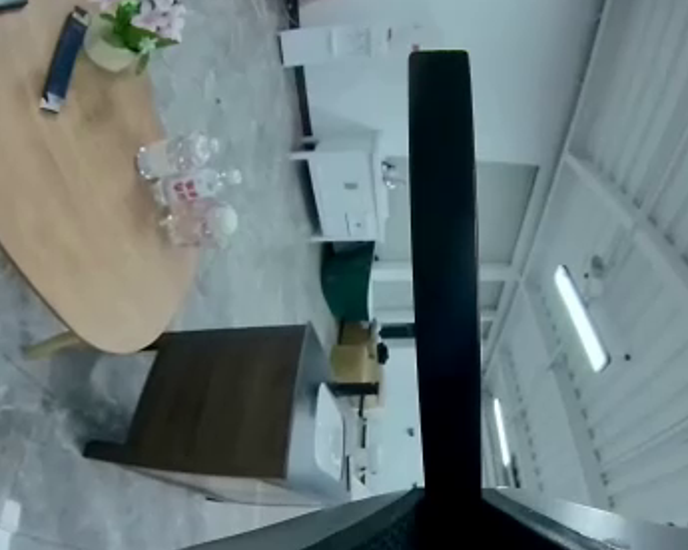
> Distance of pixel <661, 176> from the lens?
1.40 metres
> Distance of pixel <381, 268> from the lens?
4.21 metres
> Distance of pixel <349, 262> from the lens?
3.63 metres
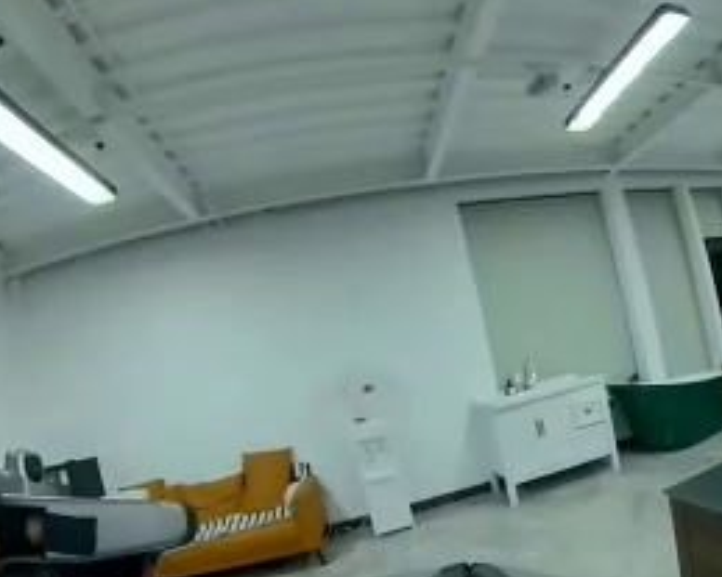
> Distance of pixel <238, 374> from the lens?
3.35 metres
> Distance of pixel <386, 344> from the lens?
3.38 metres
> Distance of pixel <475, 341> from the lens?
3.37 metres
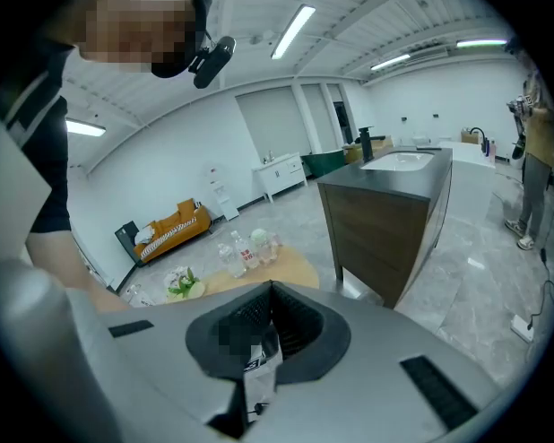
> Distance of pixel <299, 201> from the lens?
2.43 metres
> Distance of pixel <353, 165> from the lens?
0.64 metres
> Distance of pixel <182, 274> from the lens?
0.58 metres
